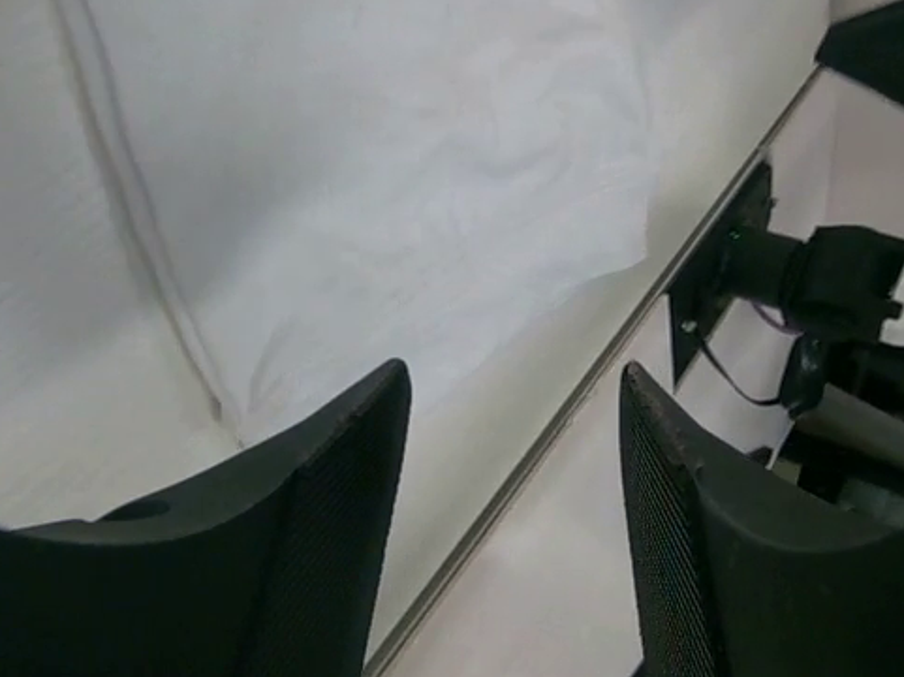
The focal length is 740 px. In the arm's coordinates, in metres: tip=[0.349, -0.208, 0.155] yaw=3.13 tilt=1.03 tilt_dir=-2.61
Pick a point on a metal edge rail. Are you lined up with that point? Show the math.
Metal edge rail: pixel (420, 610)
Going straight down, the gripper lands at: (144, 234)
Gap right in the image ≈ 0.105 m
Gap up in the image ≈ -0.253 m
Image right, in the arm's axes = (cos(yaw), sin(yaw)) = (cos(3.13), sin(3.13)) = (-1.000, 0.012)
Image up, in the arm's axes = (-sin(yaw), cos(yaw)) = (-0.012, -1.000)
Move = gap right * image right + gap up * image up = 0.105 * (-1.000, 0.012) + (-0.253) * (-0.012, -1.000) = (-0.102, 0.254) m
Goal = tip + move = (0.349, -0.208) + (-0.102, 0.254) = (0.247, 0.046) m
Distance to move = sqrt((-0.102)^2 + 0.254^2) = 0.274 m
Lined up (within 0.02 m)? 0.274 >= 0.02, so no
